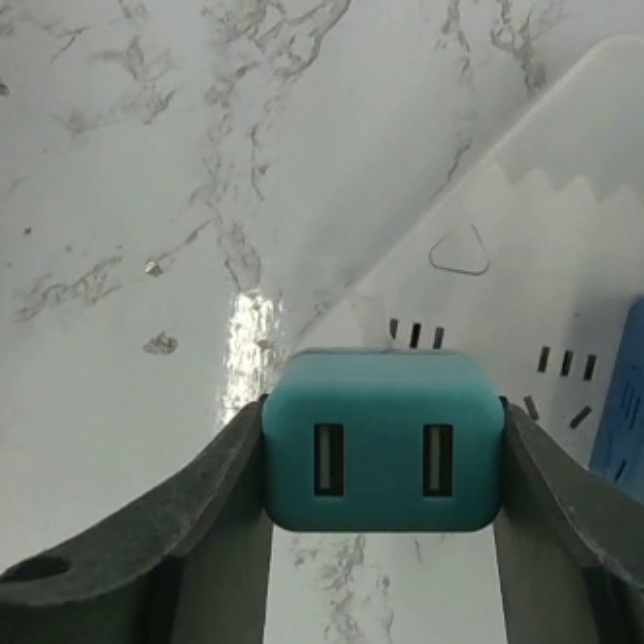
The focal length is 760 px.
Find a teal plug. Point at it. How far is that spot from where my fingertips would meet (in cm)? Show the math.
Where the fingertips would meet: pixel (386, 424), depth ≈ 14.9 cm
Teal plug: pixel (385, 441), depth ≈ 12.7 cm
Ahead = object depth − fingertip depth = 12.7 − 14.9 = -2.2 cm
Right of the fingertips ≈ 0.0 cm
Down from the fingertips ≈ 0.0 cm
Distance = √(ahead² + right² + down²) = √((-2.2)² + 0.0² + 0.0²) = 2.2 cm
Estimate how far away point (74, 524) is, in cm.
24.5
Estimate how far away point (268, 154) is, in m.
0.246
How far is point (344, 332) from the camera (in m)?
0.209
